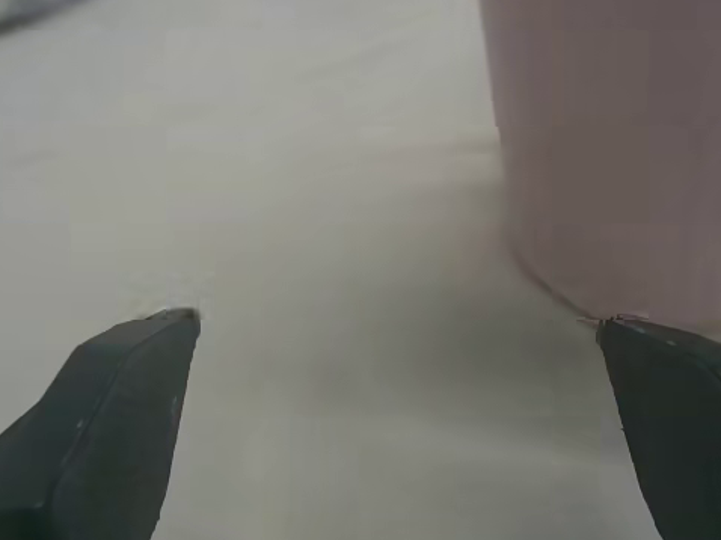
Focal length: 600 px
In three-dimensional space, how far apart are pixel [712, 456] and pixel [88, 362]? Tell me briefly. About 75 mm apart.
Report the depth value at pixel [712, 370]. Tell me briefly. About 72 mm from the camera.
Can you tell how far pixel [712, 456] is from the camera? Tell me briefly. Depth: 69 mm.
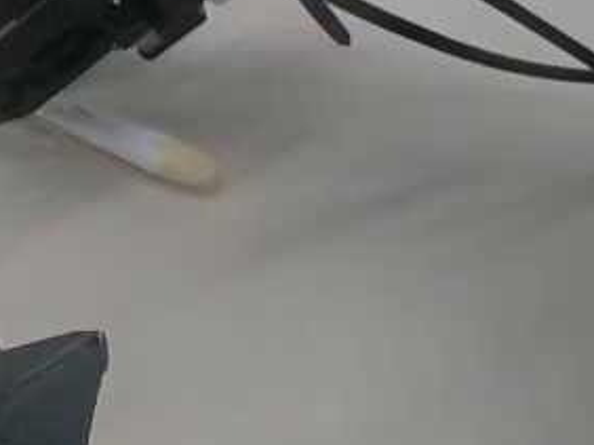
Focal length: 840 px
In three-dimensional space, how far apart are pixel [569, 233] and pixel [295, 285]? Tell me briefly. About 113 mm apart.
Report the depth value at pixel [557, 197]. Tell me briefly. About 338 mm from the camera.
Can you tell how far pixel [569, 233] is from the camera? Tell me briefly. Depth: 329 mm.
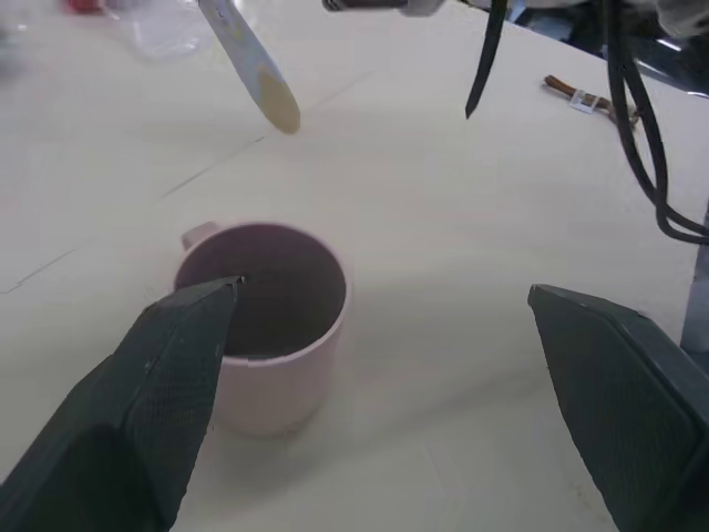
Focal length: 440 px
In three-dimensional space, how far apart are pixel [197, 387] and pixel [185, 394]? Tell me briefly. About 5 mm apart.
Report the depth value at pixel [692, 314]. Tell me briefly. About 353 mm from the camera.
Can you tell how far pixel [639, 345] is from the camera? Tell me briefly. Depth: 68 mm.
